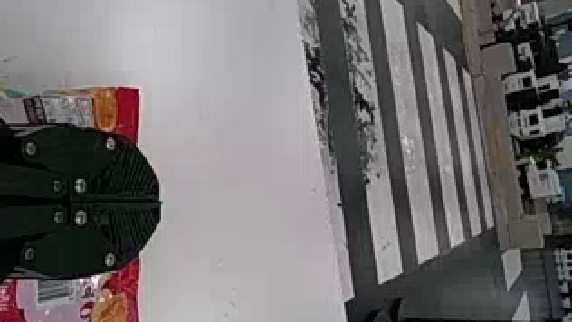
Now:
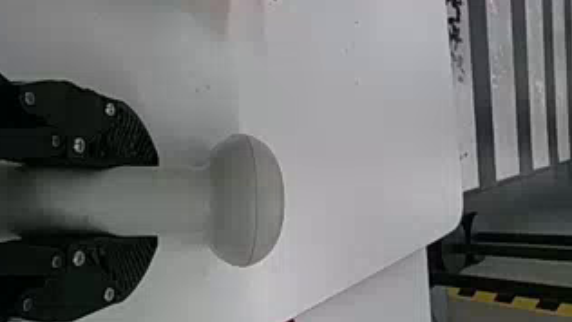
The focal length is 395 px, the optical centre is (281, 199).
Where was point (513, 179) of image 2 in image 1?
[433, 260]
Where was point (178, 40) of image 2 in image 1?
out of view
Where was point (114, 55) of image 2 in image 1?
out of view
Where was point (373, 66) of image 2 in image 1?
[254, 311]
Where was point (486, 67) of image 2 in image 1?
[400, 161]
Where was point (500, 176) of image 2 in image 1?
[421, 259]
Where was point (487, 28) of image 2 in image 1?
[398, 126]
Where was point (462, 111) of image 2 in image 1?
[381, 203]
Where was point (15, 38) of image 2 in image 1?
out of view
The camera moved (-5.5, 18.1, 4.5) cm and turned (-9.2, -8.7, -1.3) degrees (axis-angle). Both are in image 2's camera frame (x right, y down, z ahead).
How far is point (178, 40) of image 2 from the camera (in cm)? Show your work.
Match in image 1: out of view, so can't triangulate
Estimated depth ≈ 23.9 cm
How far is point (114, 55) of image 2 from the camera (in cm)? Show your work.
Match in image 1: out of view, so can't triangulate
Estimated depth ≈ 21.3 cm
